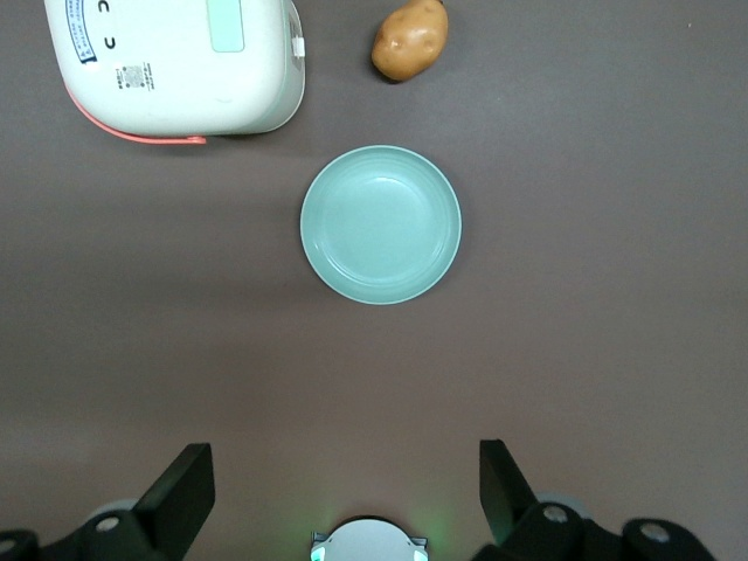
Rotate the picture so its left edge becomes the top. Is the small mint-green button at pixel (227, 26) now below or above the brown potato?
above

If something were placed exactly halfway between the small mint-green button at pixel (227, 26) and the brown potato, would it appear to the right of the small mint-green button at pixel (227, 26)?
yes

